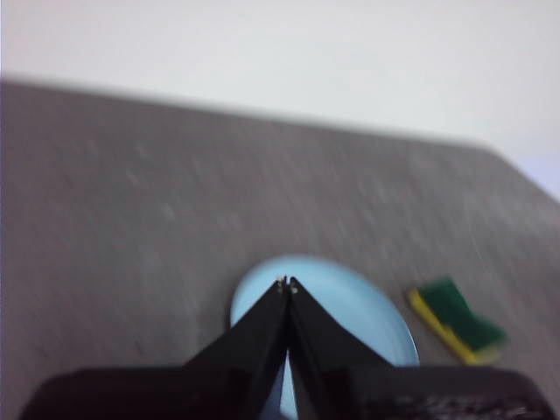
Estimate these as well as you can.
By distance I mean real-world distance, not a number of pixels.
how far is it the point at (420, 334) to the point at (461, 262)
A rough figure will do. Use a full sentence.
Between the point at (420, 334) and the point at (461, 262), the distance is 0.20 m.
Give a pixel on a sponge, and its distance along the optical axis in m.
(457, 318), 0.48 m
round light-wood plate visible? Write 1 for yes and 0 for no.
0
